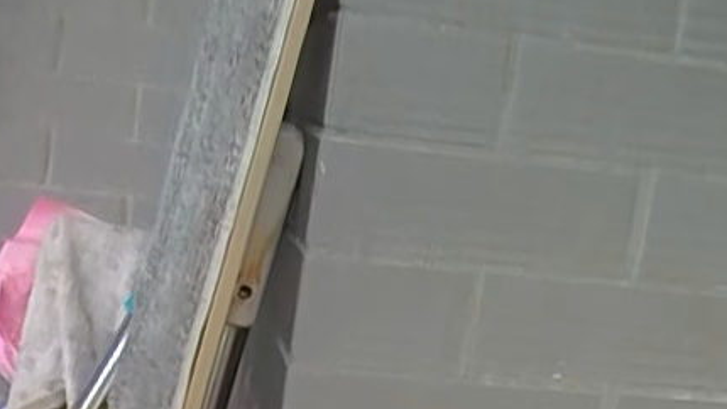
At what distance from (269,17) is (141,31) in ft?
1.441

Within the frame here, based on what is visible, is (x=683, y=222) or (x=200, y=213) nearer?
(x=200, y=213)

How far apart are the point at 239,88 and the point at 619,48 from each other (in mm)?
163

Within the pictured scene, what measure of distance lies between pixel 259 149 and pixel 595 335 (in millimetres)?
174

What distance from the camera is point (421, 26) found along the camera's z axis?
1.400 feet

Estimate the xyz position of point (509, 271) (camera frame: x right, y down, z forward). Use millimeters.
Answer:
(63, 29, 434)

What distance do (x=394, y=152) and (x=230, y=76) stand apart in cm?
7.7

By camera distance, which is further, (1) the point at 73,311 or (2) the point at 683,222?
(1) the point at 73,311

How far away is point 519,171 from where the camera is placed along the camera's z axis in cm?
41.1

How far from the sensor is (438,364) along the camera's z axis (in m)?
0.435

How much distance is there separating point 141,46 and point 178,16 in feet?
0.195

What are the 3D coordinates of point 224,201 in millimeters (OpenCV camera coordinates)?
(-56, -1, 395)

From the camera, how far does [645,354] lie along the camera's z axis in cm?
45.6

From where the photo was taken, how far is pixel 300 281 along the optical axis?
0.423 m

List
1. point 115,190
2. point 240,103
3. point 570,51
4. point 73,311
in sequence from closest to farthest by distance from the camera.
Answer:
point 240,103 < point 570,51 < point 73,311 < point 115,190

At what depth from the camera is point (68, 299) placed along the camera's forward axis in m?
0.575

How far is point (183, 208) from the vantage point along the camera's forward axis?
44.0 centimetres

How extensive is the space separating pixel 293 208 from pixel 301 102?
4.8cm

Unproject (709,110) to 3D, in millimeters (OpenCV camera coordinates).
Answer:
(156, -42, 460)

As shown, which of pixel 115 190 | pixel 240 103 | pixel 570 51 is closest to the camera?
pixel 240 103

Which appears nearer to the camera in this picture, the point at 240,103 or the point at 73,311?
the point at 240,103

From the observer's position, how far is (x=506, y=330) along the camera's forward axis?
0.440 metres

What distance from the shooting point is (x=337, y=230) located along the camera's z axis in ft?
1.359
